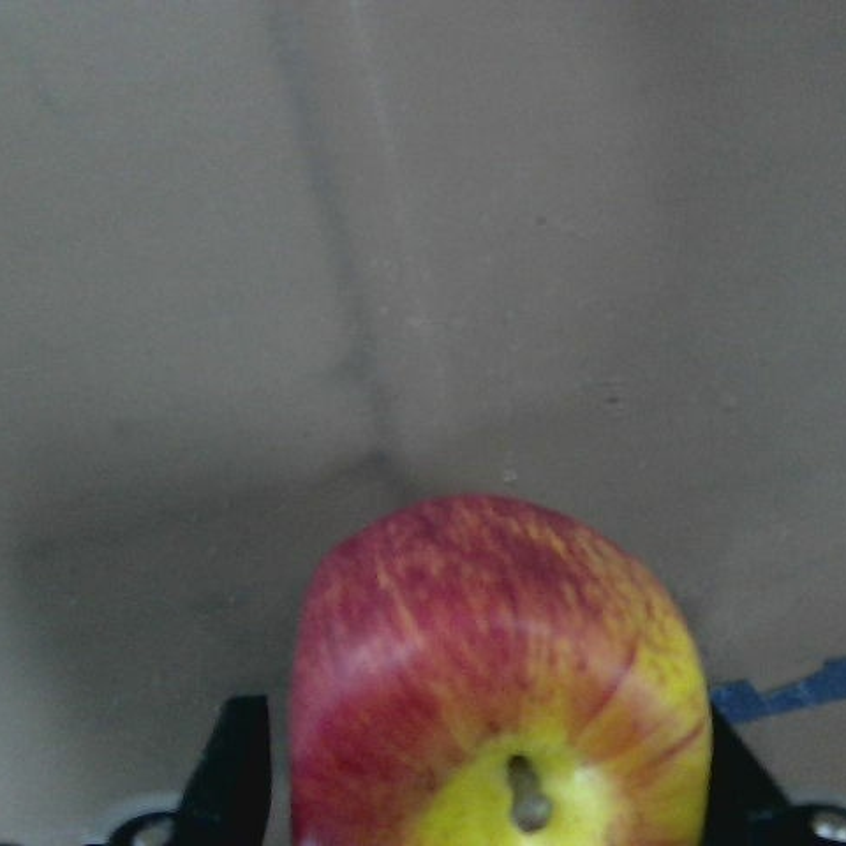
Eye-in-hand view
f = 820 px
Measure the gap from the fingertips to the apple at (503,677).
Around 2.3 inches

